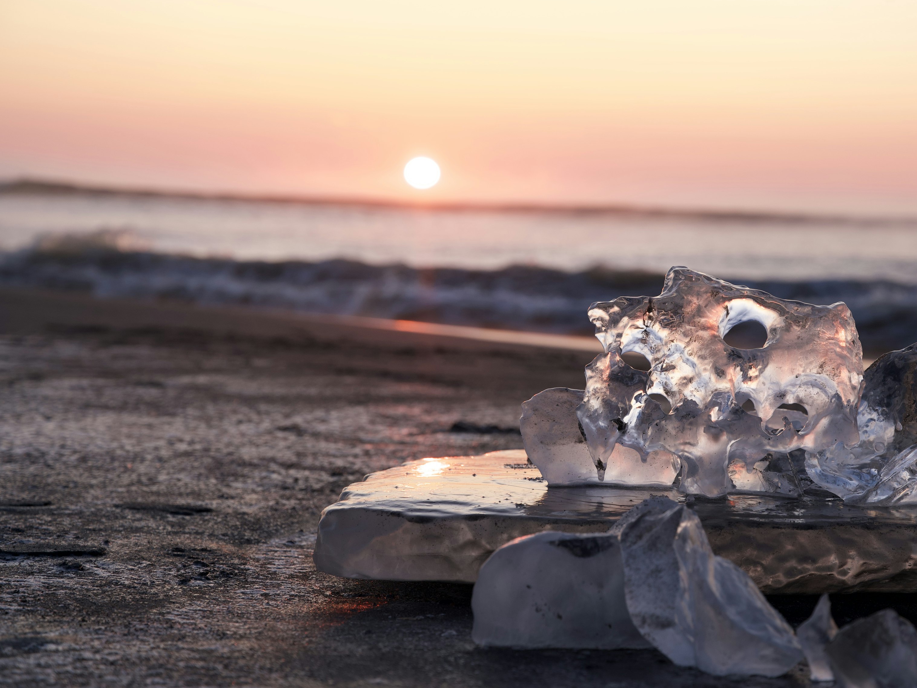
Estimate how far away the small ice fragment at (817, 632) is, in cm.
190.7
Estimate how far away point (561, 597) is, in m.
2.07
